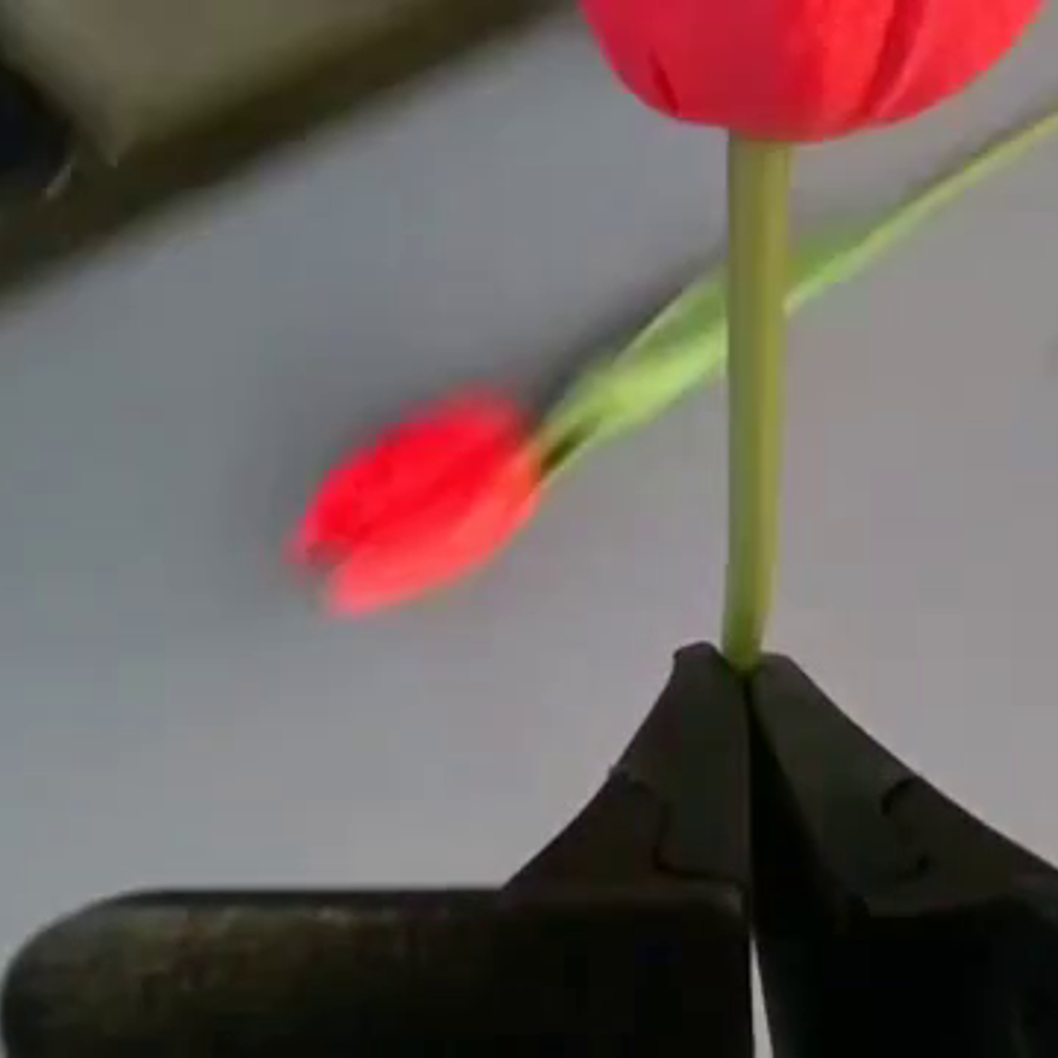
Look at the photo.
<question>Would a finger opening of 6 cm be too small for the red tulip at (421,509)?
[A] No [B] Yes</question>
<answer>A</answer>
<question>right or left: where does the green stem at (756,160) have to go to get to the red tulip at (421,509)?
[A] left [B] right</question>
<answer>A</answer>
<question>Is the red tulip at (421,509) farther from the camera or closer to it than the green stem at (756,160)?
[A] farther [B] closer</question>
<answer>A</answer>
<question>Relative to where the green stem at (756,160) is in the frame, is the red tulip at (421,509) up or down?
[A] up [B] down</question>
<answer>B</answer>
